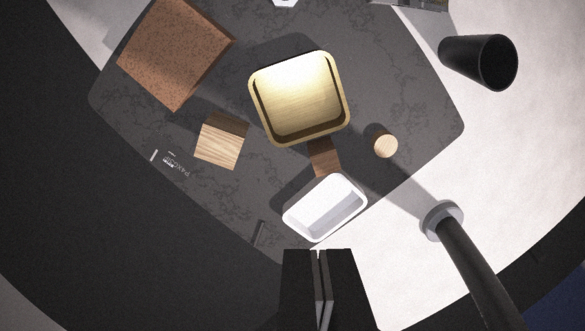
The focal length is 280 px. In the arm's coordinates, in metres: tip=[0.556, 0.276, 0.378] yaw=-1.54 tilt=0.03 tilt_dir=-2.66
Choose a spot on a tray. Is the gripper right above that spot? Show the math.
Tray: pixel (299, 98)
Spot straight below the gripper: (291, 91)
Error right in the picture ≈ 0.011 m
Error up in the picture ≈ -0.009 m
Picture right, in the arm's axes = (cos(yaw), sin(yaw)) = (cos(-1.54), sin(-1.54)) = (0.031, -1.000)
Picture up, in the arm's axes = (-sin(yaw), cos(yaw)) = (1.000, 0.031)
Move = error right × picture right + error up × picture up = 0.011 × (0.031, -1.000) + (-0.009) × (1.000, 0.031) = (-0.009, -0.011) m
Target = tip + move = (0.556, 0.276) + (-0.009, -0.011) = (0.547, 0.265) m
Length of the move = √((-0.009)² + (-0.011)²) = 0.014 m
Lined up (within 0.02 m)? 0.014 < 0.02, so yes
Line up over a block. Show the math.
Block: pixel (323, 156)
Spot straight below the gripper: (291, 91)
Error right in the picture ≈ 0.044 m
Error up in the picture ≈ -0.074 m
Picture right, in the arm's axes = (cos(yaw), sin(yaw)) = (cos(-1.54), sin(-1.54)) = (0.031, -1.000)
Picture up, in the arm's axes = (-sin(yaw), cos(yaw)) = (1.000, 0.031)
Move = error right × picture right + error up × picture up = 0.044 × (0.031, -1.000) + (-0.074) × (1.000, 0.031) = (-0.073, -0.046) m
Target = tip + move = (0.556, 0.276) + (-0.073, -0.046) = (0.483, 0.230) m
Length of the move = √((-0.073)² + (-0.046)²) = 0.086 m
Lined up to begin with (within 0.02 m)? 0.086 ≥ 0.02, so no
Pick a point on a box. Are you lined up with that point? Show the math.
Box: pixel (174, 50)
Spot straight below the gripper: (291, 91)
Error right in the picture ≈ -0.146 m
Error up in the picture ≈ 0.064 m
Picture right, in the arm's axes = (cos(yaw), sin(yaw)) = (cos(-1.54), sin(-1.54)) = (0.031, -1.000)
Picture up, in the arm's axes = (-sin(yaw), cos(yaw)) = (1.000, 0.031)
Move = error right × picture right + error up × picture up = -0.146 × (0.031, -1.000) + 0.064 × (1.000, 0.031) = (0.059, 0.148) m
Target = tip + move = (0.556, 0.276) + (0.059, 0.148) = (0.615, 0.424) m
Length of the move = √(0.059² + 0.148²) = 0.159 m
Lined up (within 0.02 m)? 0.159 ≥ 0.02, so no
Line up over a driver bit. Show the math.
Driver bit: pixel (259, 233)
Spot straight below the gripper: (291, 91)
Error right in the picture ≈ -0.051 m
Error up in the picture ≈ -0.250 m
Picture right, in the arm's axes = (cos(yaw), sin(yaw)) = (cos(-1.54), sin(-1.54)) = (0.031, -1.000)
Picture up, in the arm's axes = (-sin(yaw), cos(yaw)) = (1.000, 0.031)
Move = error right × picture right + error up × picture up = -0.051 × (0.031, -1.000) + (-0.250) × (1.000, 0.031) = (-0.252, 0.043) m
Target = tip + move = (0.556, 0.276) + (-0.252, 0.043) = (0.304, 0.319) m
Length of the move = √((-0.252)² + 0.043²) = 0.256 m
Lined up to begin with (within 0.02 m)? 0.256 ≥ 0.02, so no
